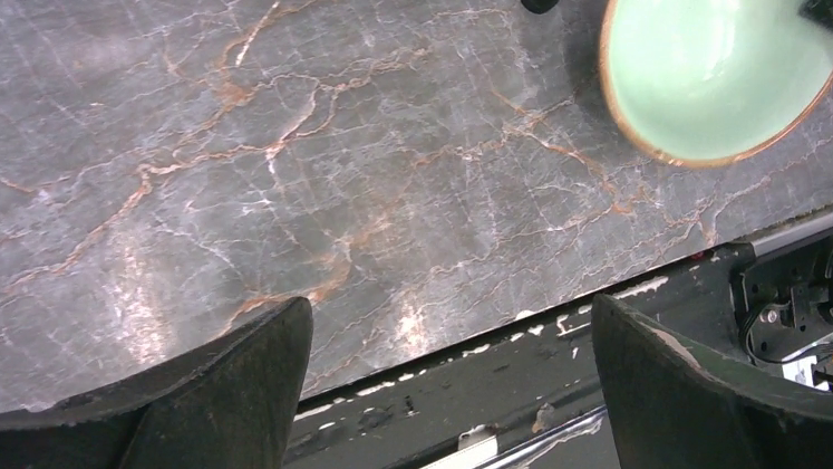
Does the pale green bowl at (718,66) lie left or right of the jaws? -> Right, as far as I can tell.
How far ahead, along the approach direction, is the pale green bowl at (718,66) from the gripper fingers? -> Close to 15.0 centimetres.
